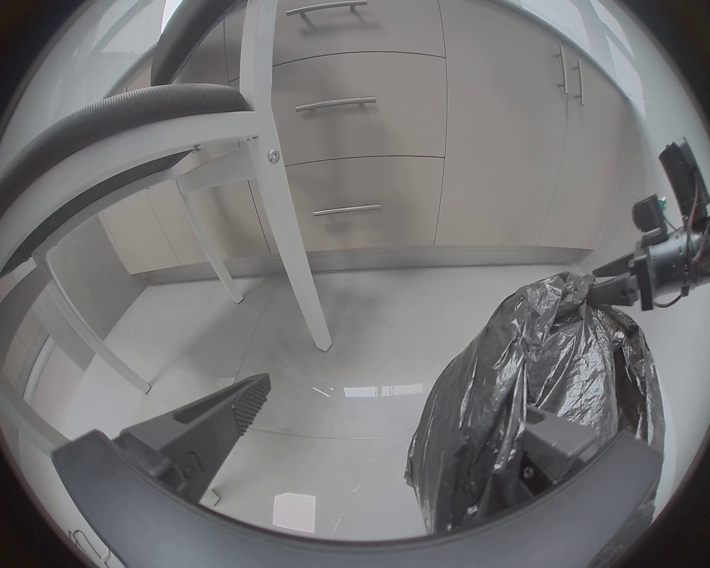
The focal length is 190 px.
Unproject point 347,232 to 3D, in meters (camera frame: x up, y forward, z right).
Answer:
(0.132, 0.473, -0.018)

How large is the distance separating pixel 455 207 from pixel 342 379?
1.528 feet

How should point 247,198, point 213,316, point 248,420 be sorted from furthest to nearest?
point 213,316
point 247,198
point 248,420

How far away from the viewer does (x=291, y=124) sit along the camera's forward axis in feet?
1.021

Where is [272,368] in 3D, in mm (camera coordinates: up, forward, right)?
(-177, 364, -171)

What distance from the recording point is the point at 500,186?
374mm

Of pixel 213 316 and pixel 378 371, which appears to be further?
pixel 213 316

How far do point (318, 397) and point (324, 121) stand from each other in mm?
534

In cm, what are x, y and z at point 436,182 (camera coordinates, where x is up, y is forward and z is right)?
(23.2, 38.7, 18.7)

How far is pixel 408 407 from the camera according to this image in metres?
0.290

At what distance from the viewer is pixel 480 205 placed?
411 mm

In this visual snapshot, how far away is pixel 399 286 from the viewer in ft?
1.776

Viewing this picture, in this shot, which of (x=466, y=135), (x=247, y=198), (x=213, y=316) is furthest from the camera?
(x=213, y=316)

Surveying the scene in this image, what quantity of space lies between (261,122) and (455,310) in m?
0.518

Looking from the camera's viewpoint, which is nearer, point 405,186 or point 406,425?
point 406,425

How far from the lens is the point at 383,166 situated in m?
0.371

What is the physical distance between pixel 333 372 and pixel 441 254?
47.3 cm

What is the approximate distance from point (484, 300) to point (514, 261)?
0.943 feet

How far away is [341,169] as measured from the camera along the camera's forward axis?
14.81 inches

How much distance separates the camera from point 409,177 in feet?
1.259

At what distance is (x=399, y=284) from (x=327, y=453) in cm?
44.4

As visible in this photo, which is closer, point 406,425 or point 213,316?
point 406,425

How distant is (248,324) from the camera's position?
462 mm
